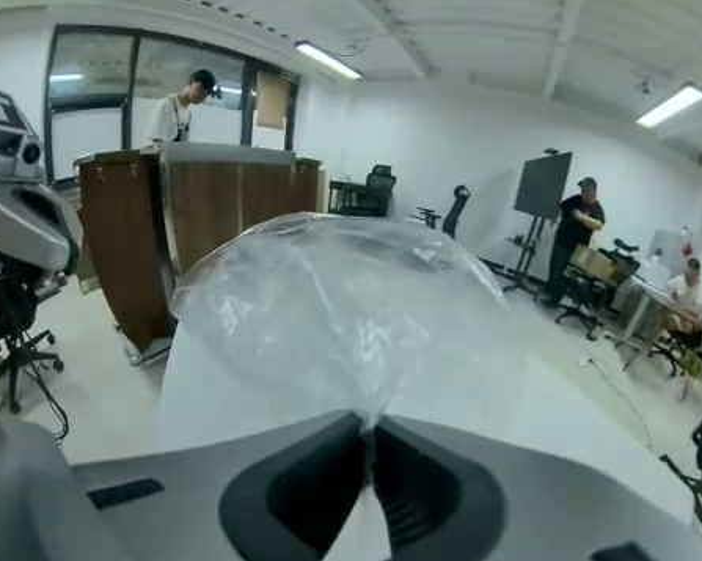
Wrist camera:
The camera is separated from the surface at (x=343, y=126) by 4.04 metres.
The camera is separated from the surface at (x=544, y=178) by 1.96 metres.
The camera is separated from the surface at (x=253, y=153) by 1.06 metres.
